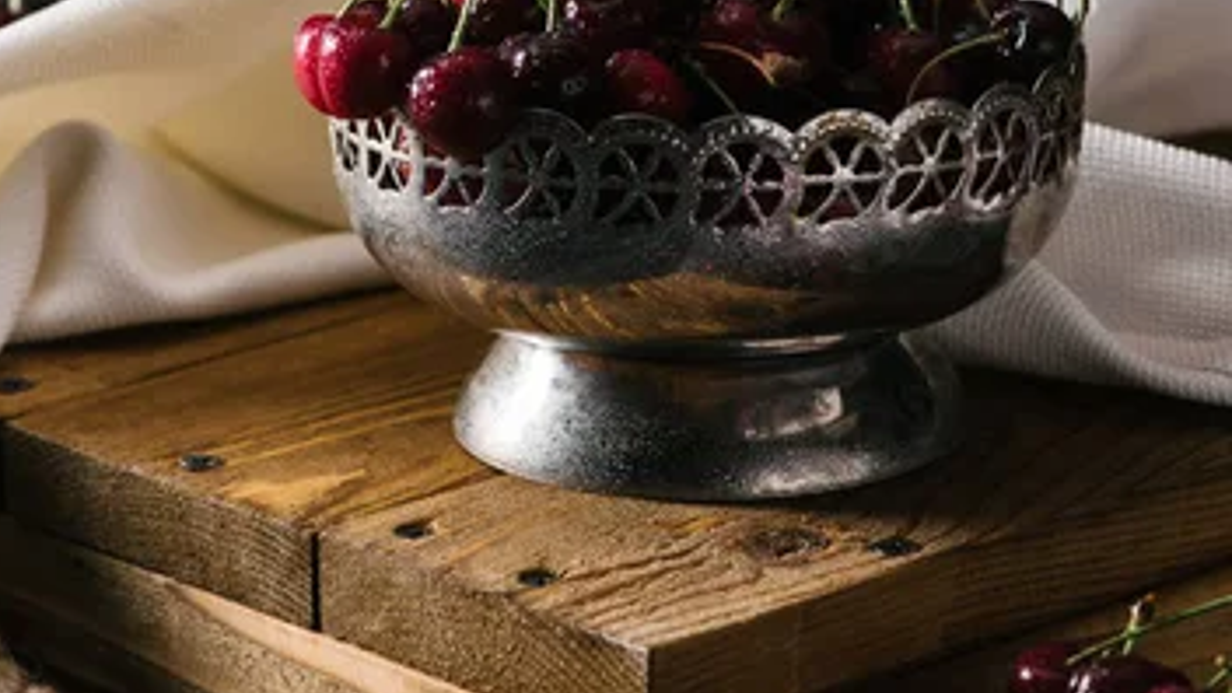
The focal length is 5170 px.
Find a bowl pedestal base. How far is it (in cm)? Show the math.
Location: (708, 418)
Edge pixels: (456, 418), (957, 414)
Apparent size = sqrt((957 - 456)^2 + (418 - 414)^2) = 501 px
True size ≈ 9.9 cm
Depth = focal length * true size / apparent size = 5170 * 9.9 / 501 = 102.2 cm
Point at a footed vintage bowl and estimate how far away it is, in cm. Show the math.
Location: (719, 285)
Edge pixels: (404, 285), (1041, 243)
Apparent size = sqrt((1041 - 404)^2 + (285 - 243)^2) = 638 px
True size ≈ 12.4 cm
Depth = focal length * true size / apparent size = 5170 * 12.4 / 638 = 100.5 cm
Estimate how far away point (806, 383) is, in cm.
102.4
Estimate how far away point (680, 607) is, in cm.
95.6
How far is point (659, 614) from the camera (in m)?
0.953
